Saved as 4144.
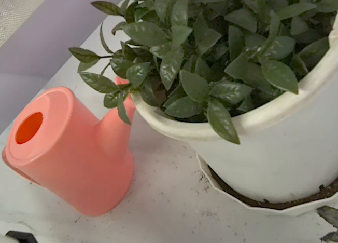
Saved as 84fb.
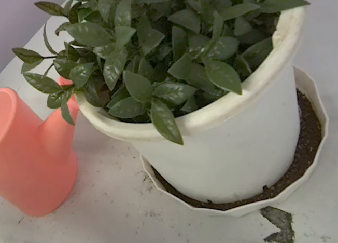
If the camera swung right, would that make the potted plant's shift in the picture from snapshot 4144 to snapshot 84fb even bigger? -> yes
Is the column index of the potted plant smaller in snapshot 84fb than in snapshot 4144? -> yes
